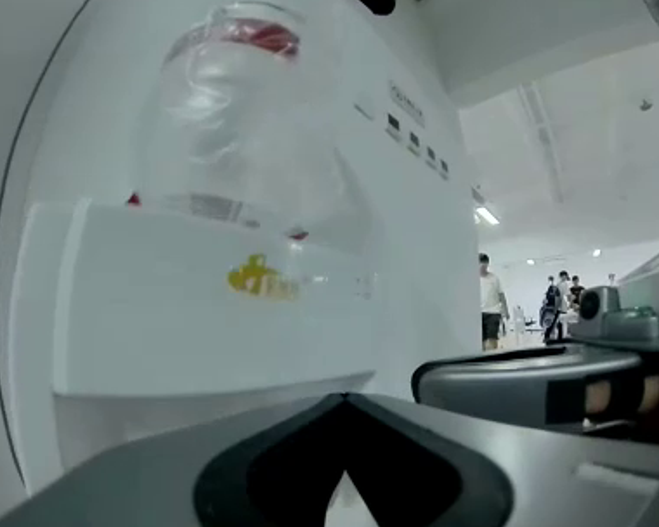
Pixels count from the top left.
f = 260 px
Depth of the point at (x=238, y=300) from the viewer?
about 16.0 cm
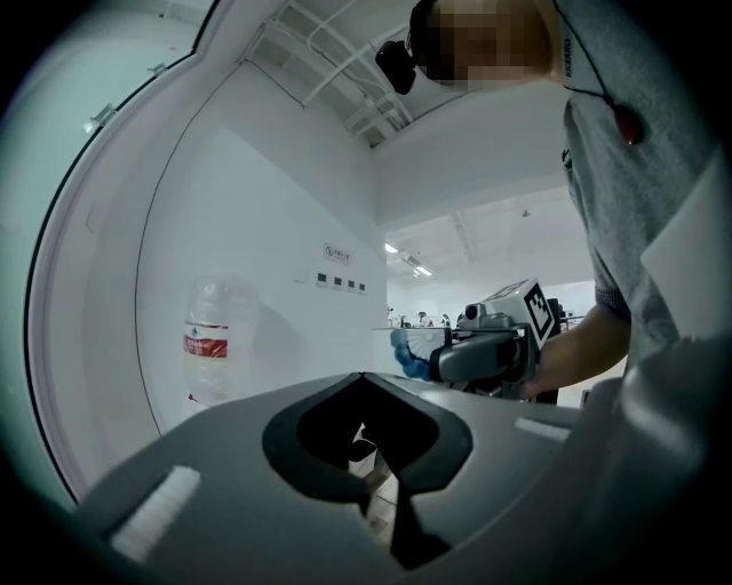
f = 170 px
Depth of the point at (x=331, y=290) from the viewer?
about 107.7 cm
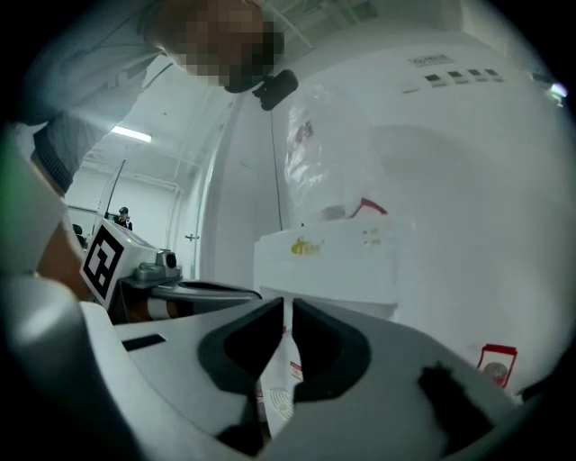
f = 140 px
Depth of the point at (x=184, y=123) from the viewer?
about 201.2 cm
